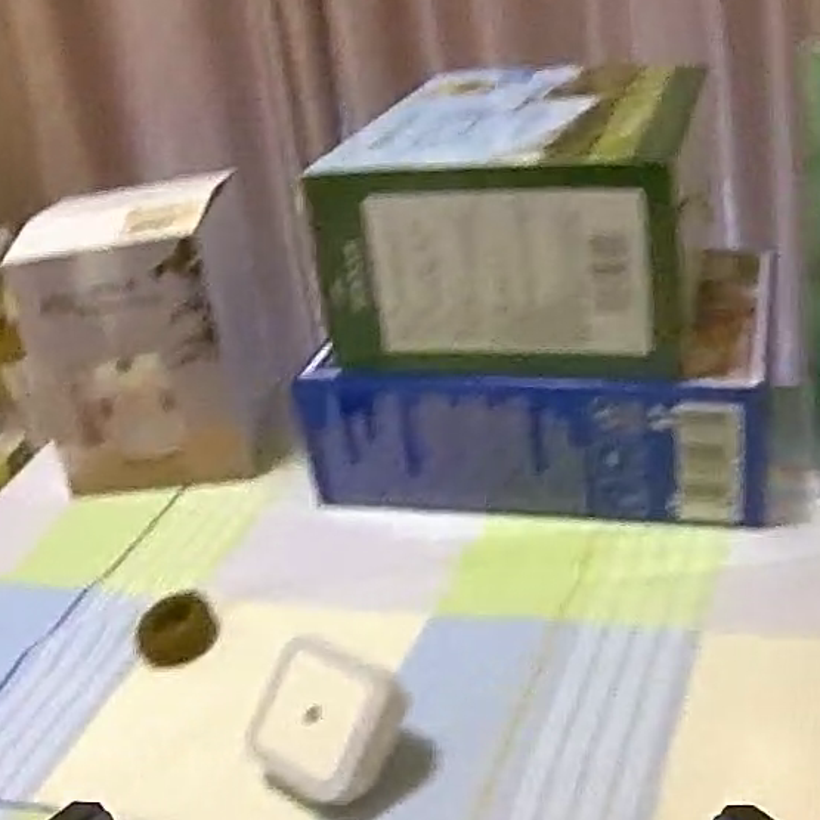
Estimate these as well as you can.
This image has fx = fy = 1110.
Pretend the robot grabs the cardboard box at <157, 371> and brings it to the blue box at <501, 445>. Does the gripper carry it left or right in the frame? right
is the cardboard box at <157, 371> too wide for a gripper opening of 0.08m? yes
